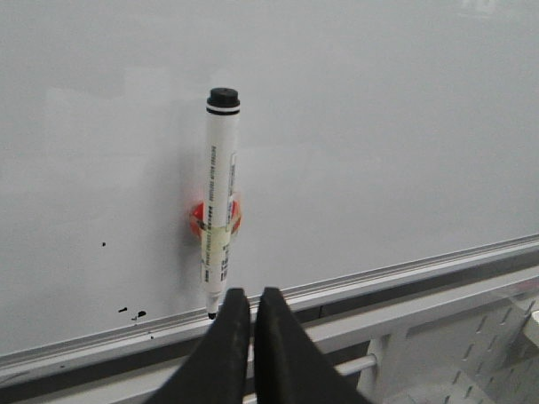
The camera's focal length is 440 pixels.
The TCP, moving up or down in the tool frame to center on the marker at (222, 108), needs to go four centimetres up.
The scene depth at the marker at (222, 108) is nineteen centimetres.
